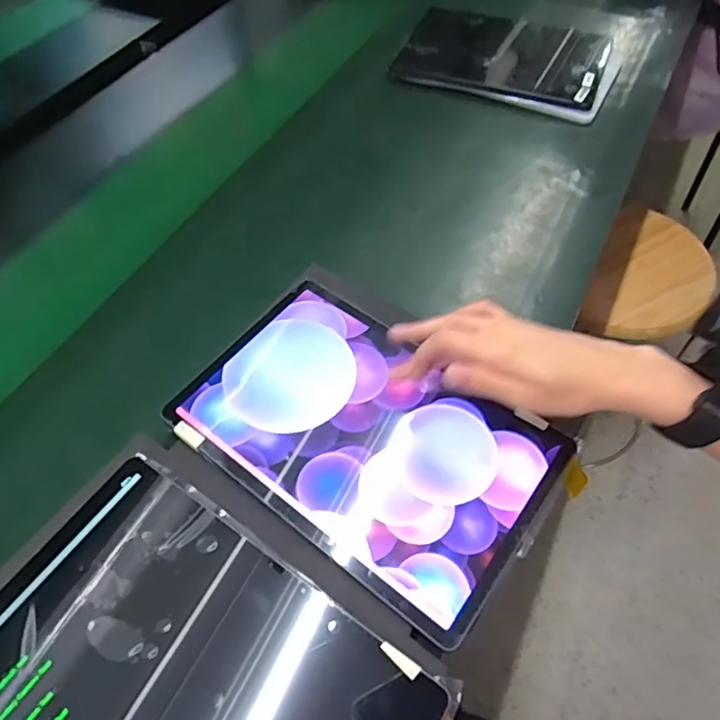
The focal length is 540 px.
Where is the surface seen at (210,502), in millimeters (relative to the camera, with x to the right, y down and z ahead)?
(-99, 94, 355)

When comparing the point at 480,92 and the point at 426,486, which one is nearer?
the point at 426,486

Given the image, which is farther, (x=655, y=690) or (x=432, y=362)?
(x=655, y=690)

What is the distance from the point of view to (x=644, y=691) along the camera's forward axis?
2.737ft

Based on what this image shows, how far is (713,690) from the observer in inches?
31.44

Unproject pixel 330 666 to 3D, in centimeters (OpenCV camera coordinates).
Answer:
(-1.6, 17.1, 30.0)

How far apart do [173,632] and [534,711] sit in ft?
2.587

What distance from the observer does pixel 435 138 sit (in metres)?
0.610

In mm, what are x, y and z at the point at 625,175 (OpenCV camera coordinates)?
(282, -196, 571)

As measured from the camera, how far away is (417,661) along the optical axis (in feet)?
1.007

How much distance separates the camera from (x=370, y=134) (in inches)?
25.25

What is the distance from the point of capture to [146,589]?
0.321m

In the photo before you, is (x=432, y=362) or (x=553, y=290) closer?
(x=432, y=362)

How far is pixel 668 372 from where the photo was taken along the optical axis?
1.080 ft

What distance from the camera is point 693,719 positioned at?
0.800 meters

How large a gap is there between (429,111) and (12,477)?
575 millimetres

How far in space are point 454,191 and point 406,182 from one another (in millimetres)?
51

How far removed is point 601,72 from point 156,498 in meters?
0.651

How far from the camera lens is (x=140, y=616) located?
31.3 centimetres

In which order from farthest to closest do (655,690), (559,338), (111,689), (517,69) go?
(655,690) → (517,69) → (559,338) → (111,689)

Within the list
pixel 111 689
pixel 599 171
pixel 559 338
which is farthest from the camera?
pixel 599 171

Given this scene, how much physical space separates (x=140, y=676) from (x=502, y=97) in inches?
26.13

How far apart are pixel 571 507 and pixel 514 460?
65.7 cm
